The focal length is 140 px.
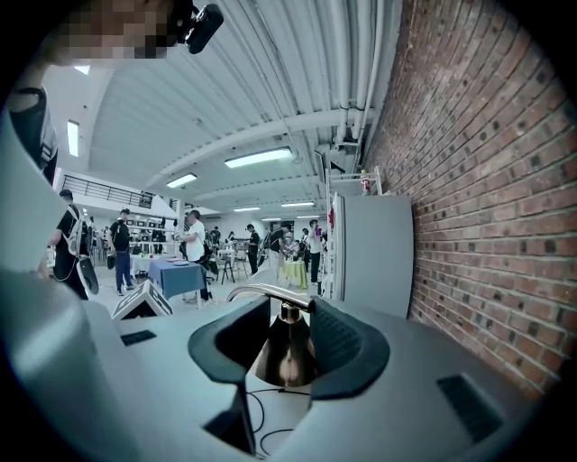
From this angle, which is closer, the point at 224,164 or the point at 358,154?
the point at 358,154

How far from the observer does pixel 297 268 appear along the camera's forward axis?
10.348 ft

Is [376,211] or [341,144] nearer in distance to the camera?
[376,211]

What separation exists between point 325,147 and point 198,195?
4105mm

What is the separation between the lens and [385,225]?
2.672 feet

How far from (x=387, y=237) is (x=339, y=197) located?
0.43m

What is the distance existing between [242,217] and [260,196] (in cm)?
84.9

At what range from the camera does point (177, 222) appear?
3.82 m

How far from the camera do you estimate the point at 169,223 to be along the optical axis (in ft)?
12.18

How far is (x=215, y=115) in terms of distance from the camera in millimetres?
1503

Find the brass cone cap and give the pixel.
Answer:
(283, 355)

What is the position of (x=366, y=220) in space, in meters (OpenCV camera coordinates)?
(0.517, -0.057, 0.851)

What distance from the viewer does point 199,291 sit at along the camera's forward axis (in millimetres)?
1811

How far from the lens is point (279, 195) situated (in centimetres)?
402.3

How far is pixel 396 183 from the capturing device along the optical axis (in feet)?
3.51

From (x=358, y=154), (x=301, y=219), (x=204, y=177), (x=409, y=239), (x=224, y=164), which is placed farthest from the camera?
(x=301, y=219)

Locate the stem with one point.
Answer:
(263,291)

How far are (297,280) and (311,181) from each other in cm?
261.1

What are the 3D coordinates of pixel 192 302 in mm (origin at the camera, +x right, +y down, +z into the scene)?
(-1791, 1353, 1998)
